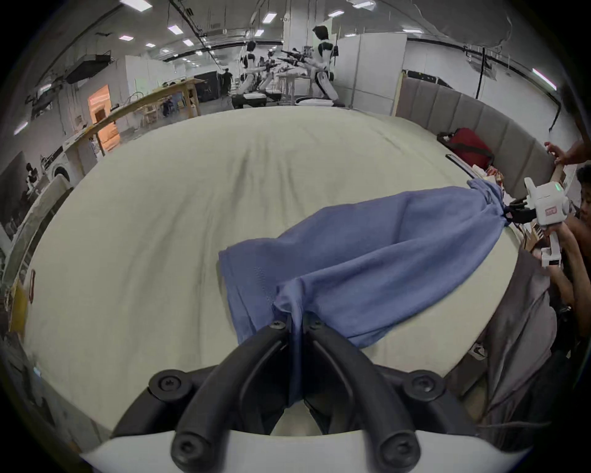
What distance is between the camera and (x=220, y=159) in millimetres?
291

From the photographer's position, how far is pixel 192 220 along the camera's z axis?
0.182 m

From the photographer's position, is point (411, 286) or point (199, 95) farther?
point (199, 95)

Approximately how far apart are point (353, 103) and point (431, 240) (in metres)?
3.613

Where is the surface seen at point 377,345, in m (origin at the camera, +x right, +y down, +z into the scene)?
(0.074, 0.098, 0.127)

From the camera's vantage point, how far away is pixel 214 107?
12.630 ft

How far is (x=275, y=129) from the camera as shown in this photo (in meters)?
0.422

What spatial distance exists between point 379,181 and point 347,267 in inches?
6.85

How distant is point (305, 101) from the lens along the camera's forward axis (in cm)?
195.3

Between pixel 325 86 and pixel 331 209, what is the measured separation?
8.746 feet

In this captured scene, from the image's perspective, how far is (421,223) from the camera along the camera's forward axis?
0.633ft

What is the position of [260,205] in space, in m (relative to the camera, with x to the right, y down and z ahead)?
(-0.041, -0.037, 0.200)

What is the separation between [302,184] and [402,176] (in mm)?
203

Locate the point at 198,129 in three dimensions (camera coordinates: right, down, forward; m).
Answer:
(-0.351, -0.391, 0.492)

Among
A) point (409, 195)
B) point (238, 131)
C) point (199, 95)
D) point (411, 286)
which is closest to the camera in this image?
point (411, 286)

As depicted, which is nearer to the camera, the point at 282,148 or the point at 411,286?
the point at 411,286

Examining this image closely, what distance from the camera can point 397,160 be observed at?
33.4cm

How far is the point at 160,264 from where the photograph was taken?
0.463ft

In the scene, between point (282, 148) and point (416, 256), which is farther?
point (282, 148)

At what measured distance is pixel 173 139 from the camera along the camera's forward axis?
0.439 meters

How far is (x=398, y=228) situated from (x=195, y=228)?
0.234m

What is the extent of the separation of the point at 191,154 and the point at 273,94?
183.27 inches

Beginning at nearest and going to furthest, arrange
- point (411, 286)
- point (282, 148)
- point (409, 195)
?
1. point (411, 286)
2. point (409, 195)
3. point (282, 148)
